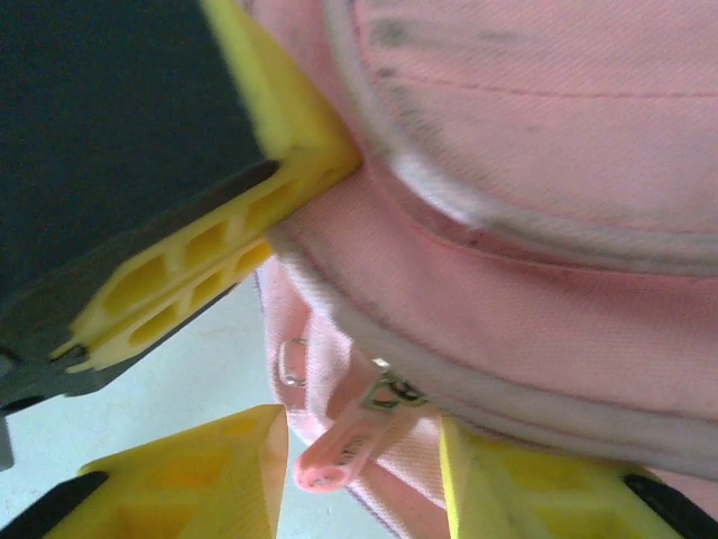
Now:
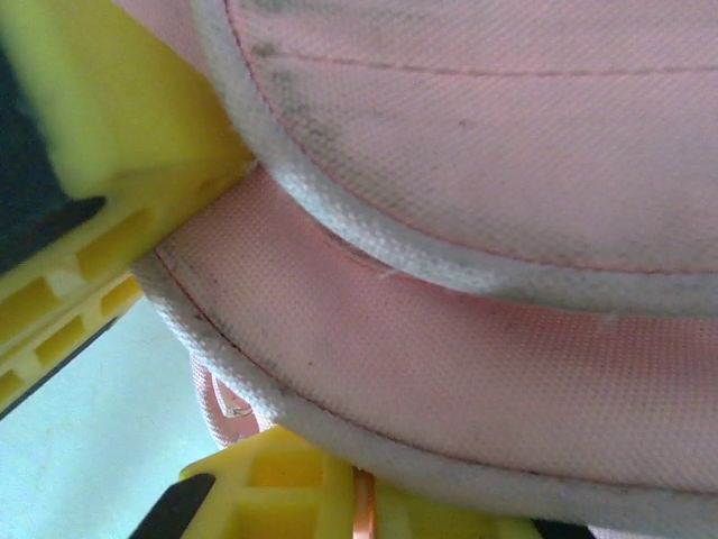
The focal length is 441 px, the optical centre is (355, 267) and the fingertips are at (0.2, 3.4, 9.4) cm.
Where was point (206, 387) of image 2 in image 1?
[275, 359]
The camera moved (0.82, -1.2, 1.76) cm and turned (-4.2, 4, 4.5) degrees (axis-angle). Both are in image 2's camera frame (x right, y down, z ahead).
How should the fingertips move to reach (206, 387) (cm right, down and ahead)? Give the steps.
Same point in image 1: (275, 359)
Lens distortion: small
Corrected for the turn = (275, 359) rotated by (4.2, -4, -4.5) degrees = (250, 334)
Parallax in y = 334 - 387 = -53 px
Pixels from centre = 334 - 267 = 67 px
Depth = (focal length * move down - pixels from centre * move ahead) / parallax = (441 * (-1.2) - 67 * 1.76) / (-53) = (-529.2 - 117.92) / (-53) = -647.12 / (-53) = 12.2 cm
Right of the camera = (x - centre x) * depth / focal length = (206 - 355) * 12.2 / 441 = -4.1 cm
Down from the camera = (y - centre y) * depth / focal length = (387 - 267) * 12.2 / 441 = 3.3 cm
Offset = (right, down, depth) - fingertips = (-4.1, 3.3, 12.2) - (0.2, 3.4, 9.4) = (-4.3, -0.1, 2.8) cm
Between the fingers? no
